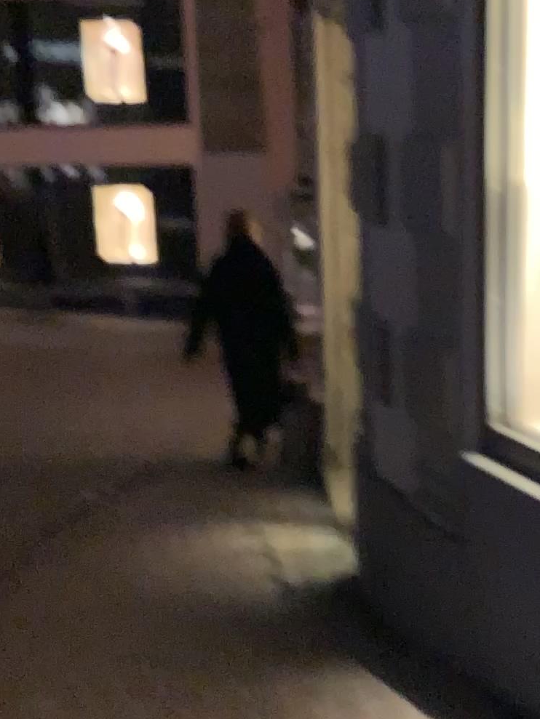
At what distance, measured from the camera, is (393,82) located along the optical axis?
3.19 meters

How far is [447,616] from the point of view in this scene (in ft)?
10.4

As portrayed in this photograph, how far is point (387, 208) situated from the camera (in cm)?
329

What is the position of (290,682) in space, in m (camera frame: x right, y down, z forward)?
(0.05, 0.88, 3.17)

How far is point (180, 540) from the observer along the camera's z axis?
4.71 metres

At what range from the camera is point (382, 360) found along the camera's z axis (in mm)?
3482

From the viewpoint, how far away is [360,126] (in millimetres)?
3335

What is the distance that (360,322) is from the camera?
141 inches

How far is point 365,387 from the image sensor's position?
360 centimetres

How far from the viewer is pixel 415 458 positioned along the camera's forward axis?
3337 mm

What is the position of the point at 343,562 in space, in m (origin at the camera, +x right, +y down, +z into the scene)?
(0.28, 0.76, 4.33)
